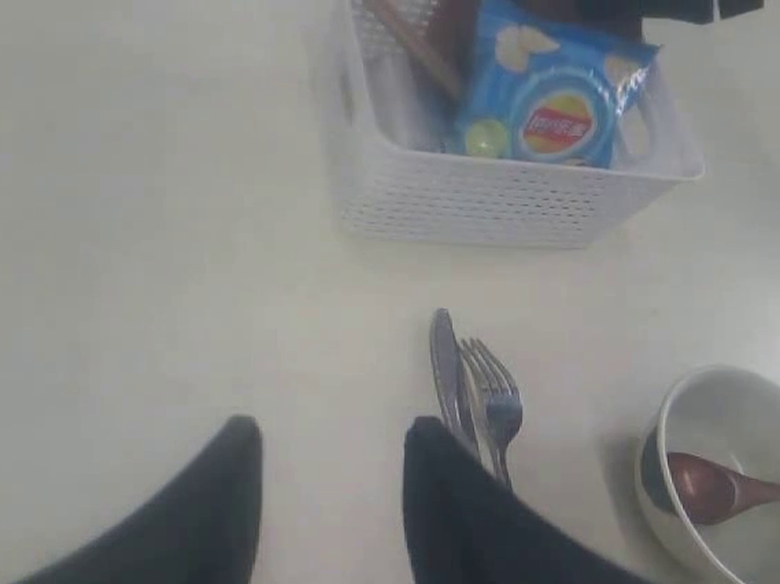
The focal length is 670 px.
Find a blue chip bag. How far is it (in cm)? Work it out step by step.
Location: (553, 88)
Endpoints: (475, 74), (619, 119)
Apparent size = sqrt((619 - 475)^2 + (119 - 74)^2) = 151 px
Real size: about 8.6 cm
Distance = focal length * real size / apparent size = 670 * 8.6 / 151 = 38.2 cm
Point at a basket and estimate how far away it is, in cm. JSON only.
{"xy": [398, 192], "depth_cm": 37.2}
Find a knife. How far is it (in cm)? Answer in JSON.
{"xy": [448, 376], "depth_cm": 38.8}
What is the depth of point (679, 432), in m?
0.41
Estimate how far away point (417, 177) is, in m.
0.36
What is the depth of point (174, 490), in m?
0.09
